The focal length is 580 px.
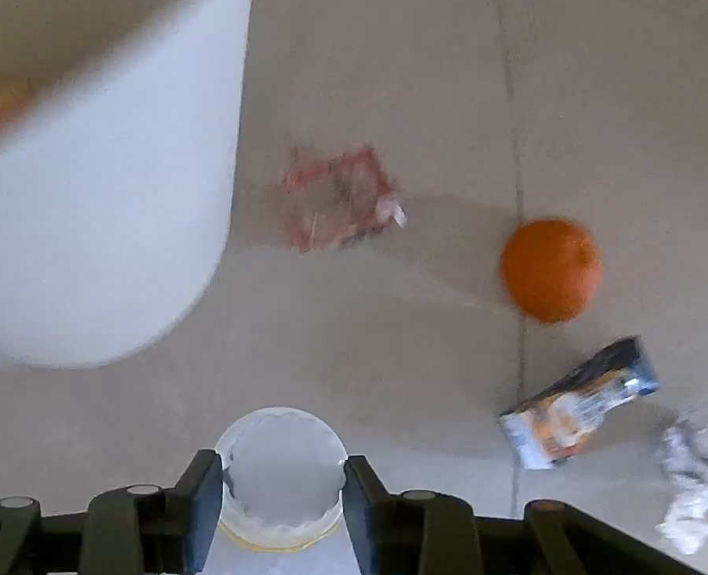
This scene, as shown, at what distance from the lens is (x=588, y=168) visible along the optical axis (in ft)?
1.528

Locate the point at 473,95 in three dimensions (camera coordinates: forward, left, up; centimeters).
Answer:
(47.0, -10.3, 16.1)

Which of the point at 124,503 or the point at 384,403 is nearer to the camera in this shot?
the point at 124,503

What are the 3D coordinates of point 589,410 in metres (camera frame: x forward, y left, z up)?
(0.344, -0.150, -0.074)

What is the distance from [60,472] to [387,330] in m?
0.230

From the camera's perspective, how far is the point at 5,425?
32.3 centimetres

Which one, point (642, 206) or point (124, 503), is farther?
point (642, 206)

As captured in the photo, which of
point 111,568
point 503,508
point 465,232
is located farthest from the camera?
point 465,232

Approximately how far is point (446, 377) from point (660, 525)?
209 millimetres

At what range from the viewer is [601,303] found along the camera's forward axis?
424 millimetres

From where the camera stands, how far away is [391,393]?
1.220 feet

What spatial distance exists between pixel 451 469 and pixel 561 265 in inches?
6.12

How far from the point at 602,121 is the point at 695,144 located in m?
0.117

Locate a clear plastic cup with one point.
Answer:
(280, 477)

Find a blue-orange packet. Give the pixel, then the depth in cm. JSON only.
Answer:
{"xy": [576, 414], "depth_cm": 34.5}

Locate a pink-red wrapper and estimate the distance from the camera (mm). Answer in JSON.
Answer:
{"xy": [342, 197], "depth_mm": 409}

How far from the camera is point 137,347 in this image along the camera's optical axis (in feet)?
1.125

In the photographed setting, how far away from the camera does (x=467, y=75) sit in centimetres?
47.7

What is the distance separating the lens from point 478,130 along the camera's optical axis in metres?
0.458

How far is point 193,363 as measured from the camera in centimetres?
35.6
